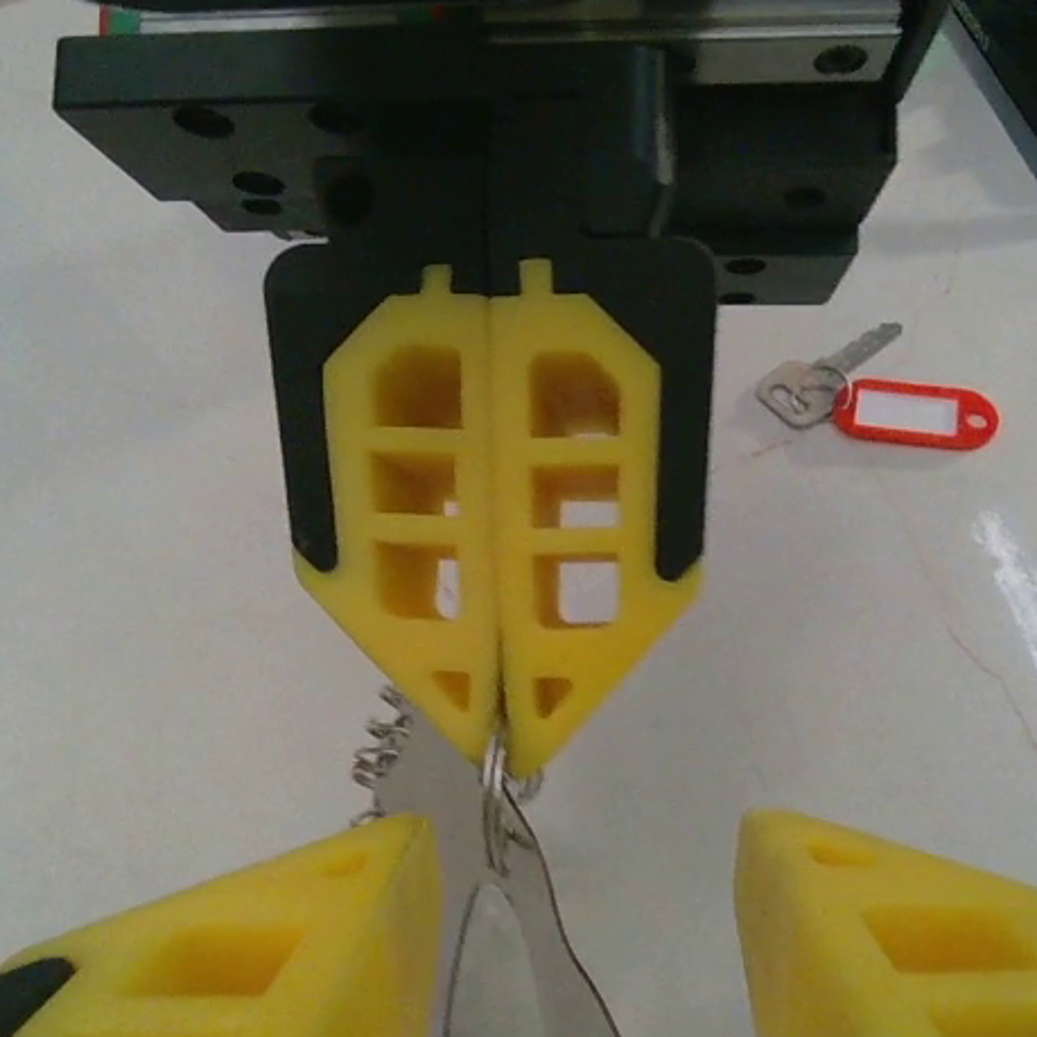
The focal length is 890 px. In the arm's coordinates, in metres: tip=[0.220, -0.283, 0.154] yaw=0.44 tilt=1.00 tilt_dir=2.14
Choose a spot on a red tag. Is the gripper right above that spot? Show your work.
Red tag: pixel (877, 410)
Going straight down, the gripper lands at: (700, 968)
Gap right in the image ≈ 0.067 m
Gap up in the image ≈ 0.155 m
Image right, in the arm's axes = (cos(yaw), sin(yaw)) = (cos(0.44), sin(0.44)) = (0.905, 0.426)
Image up, in the arm's axes = (-sin(yaw), cos(yaw)) = (-0.426, 0.905)
Move = gap right × image right + gap up × image up = 0.067 × (0.905, 0.426) + 0.155 × (-0.426, 0.905) = (-0.005, 0.169) m
New position = tip + move = (0.220, -0.283) + (-0.005, 0.169) = (0.215, -0.114) m
Distance to move = √((-0.005)² + 0.169²) = 0.169 m
Lined up (within 0.02 m)? 0.169 ≥ 0.02, so no
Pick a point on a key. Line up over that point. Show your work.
Key: pixel (798, 391)
Going straight down, the gripper lands at: (700, 968)
Gap right in the image ≈ 0.044 m
Gap up in the image ≈ 0.166 m
Image right, in the arm's axes = (cos(yaw), sin(yaw)) = (cos(0.44), sin(0.44)) = (0.905, 0.426)
Image up, in the arm's axes = (-sin(yaw), cos(yaw)) = (-0.426, 0.905)
Move = gap right × image right + gap up × image up = 0.044 × (0.905, 0.426) + 0.166 × (-0.426, 0.905) = (-0.031, 0.169) m
New position = tip + move = (0.220, -0.283) + (-0.031, 0.169) = (0.189, -0.114) m
Distance to move = √((-0.031)² + 0.169²) = 0.172 m
Lined up to begin with (within 0.02 m)? 0.172 ≥ 0.02, so no
